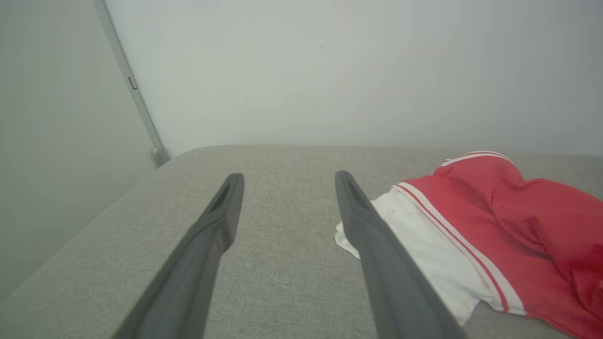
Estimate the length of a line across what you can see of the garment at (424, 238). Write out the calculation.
Real span ≈ 14.1 cm
Endpoints: (390, 190), (474, 306)
Apparent span = √((474 - 390)² + (306 - 190)²) = 143 px
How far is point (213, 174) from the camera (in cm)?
37.6
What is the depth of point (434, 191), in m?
0.272
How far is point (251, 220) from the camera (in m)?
0.271
